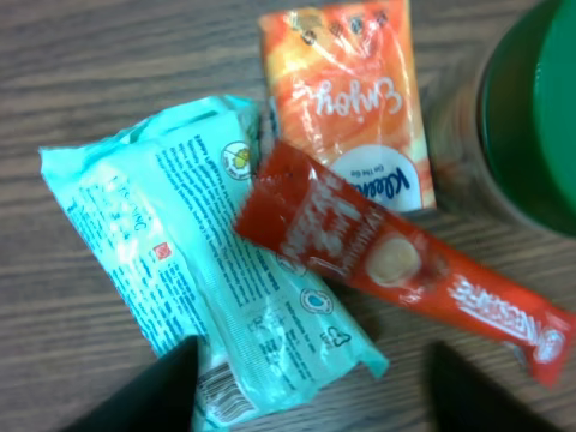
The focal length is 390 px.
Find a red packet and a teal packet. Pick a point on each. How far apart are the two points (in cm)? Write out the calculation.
Red packet: pixel (306, 216), depth ≈ 12.2 cm
Teal packet: pixel (149, 186), depth ≈ 13.1 cm
Difference in the image plane ≈ 5.4 cm
Depth difference = 13.1 - 12.2 = 0.9 cm
Total distance = sqrt(difference in the image plane^2 + depth difference^2) = sqrt(5.4^2 + 0.9^2) = 5.5 cm
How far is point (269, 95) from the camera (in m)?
0.135
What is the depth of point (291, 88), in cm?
13.1
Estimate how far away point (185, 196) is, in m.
0.133
